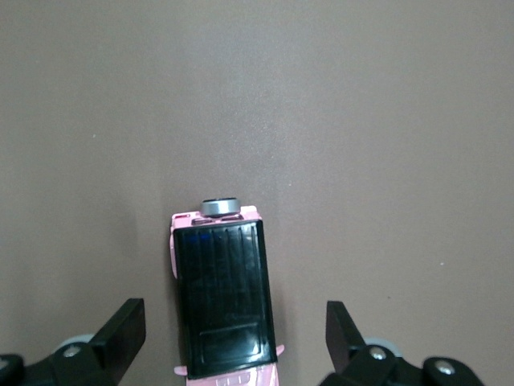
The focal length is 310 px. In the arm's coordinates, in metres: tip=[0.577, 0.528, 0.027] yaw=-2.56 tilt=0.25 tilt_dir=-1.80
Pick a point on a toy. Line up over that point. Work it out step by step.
Toy: at (223, 298)
Going straight down, the gripper lands at: (238, 307)
Gap right in the image ≈ -0.008 m
Gap up in the image ≈ 0.006 m
Image right, in the arm's axes = (cos(yaw), sin(yaw)) = (cos(-2.56), sin(-2.56)) = (-0.836, -0.549)
Image up, in the arm's axes = (-sin(yaw), cos(yaw)) = (0.549, -0.836)
Move = gap right · image right + gap up · image up = -0.008 · (-0.836, -0.549) + 0.006 · (0.549, -0.836) = (0.010, -0.001) m
New position = tip + move = (0.577, 0.528) + (0.010, -0.001) = (0.587, 0.527) m
Distance to move = √(0.010² + (-0.001)²) = 0.010 m
Lined up to begin with (within 0.02 m)? 0.010 < 0.02, so yes
